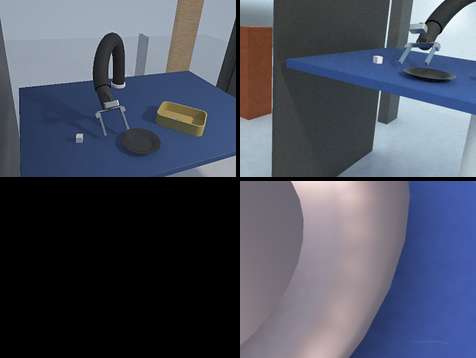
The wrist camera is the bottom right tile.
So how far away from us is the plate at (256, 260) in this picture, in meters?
The camera is 0.172 m from the plate at (256, 260).

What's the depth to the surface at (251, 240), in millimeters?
Somewhere near 177 mm.

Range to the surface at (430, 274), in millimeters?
Around 157 mm.

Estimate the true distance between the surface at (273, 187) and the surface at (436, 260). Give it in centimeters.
Somewhere around 6.2 cm.

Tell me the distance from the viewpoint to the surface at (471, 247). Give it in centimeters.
Roughly 15.8 cm.

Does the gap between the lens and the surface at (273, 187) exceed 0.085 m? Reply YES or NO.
YES

